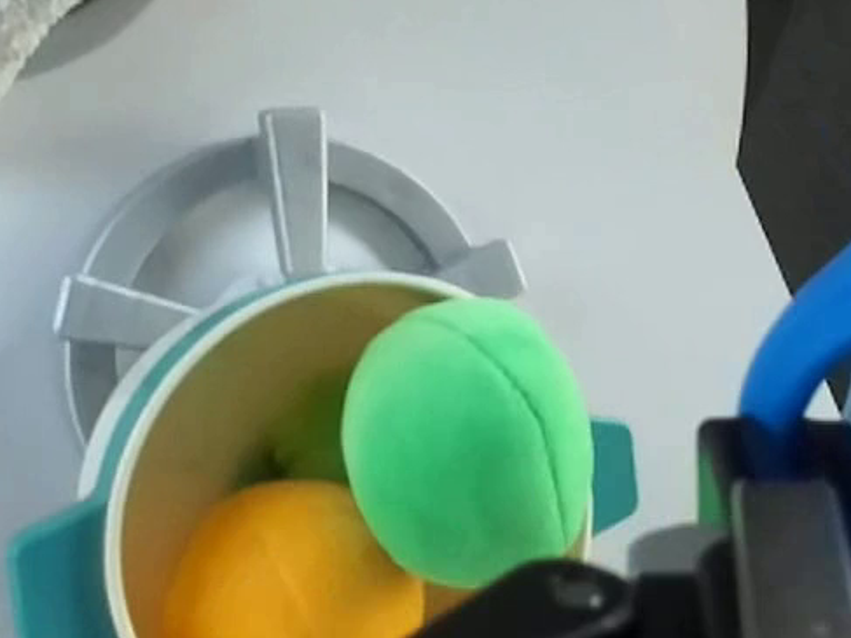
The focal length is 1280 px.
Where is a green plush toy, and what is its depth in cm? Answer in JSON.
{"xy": [463, 404], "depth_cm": 27.9}
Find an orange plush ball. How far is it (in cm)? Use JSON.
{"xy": [292, 602], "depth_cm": 30.0}
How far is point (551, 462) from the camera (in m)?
0.28
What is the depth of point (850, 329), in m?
0.15
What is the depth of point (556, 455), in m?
0.29
